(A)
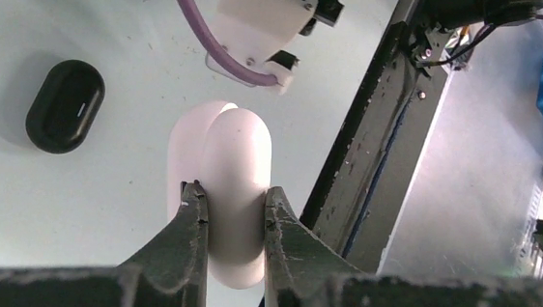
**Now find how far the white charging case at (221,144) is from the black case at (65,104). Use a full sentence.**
The straight-line distance between the black case at (65,104) and the white charging case at (221,144) is 18.5 cm.

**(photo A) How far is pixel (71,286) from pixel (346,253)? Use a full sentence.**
Measured point to point, pixel (71,286) and pixel (346,253) are 45.6 cm apart.

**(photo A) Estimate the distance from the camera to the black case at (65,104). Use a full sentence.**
The estimated depth of the black case at (65,104) from the camera is 26.9 cm.

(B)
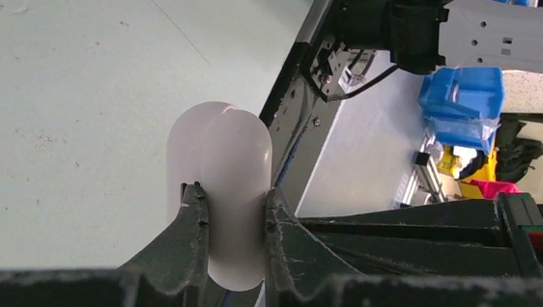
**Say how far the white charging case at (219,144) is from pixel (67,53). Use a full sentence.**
The distance separating the white charging case at (219,144) and pixel (67,53) is roughly 19.2 cm.

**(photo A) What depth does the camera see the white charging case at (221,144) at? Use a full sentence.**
The white charging case at (221,144) appears at a camera distance of 13.3 cm.

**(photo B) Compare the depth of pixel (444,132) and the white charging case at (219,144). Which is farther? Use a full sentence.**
Between pixel (444,132) and the white charging case at (219,144), the object deeper in the scene is pixel (444,132).

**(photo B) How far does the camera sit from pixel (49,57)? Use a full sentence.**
Along the camera's viewing axis, pixel (49,57) is 25.9 cm out.

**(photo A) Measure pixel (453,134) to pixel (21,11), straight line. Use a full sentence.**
The segment joining pixel (453,134) and pixel (21,11) has a length of 55.8 cm.

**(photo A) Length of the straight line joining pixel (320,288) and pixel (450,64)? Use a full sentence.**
The distance of pixel (320,288) from pixel (450,64) is about 64.7 cm.

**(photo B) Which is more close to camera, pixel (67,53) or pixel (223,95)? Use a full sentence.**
Depth-wise, of pixel (67,53) and pixel (223,95), the nearer is pixel (67,53).

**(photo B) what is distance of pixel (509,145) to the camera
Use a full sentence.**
The camera sees pixel (509,145) at a depth of 417.9 cm.

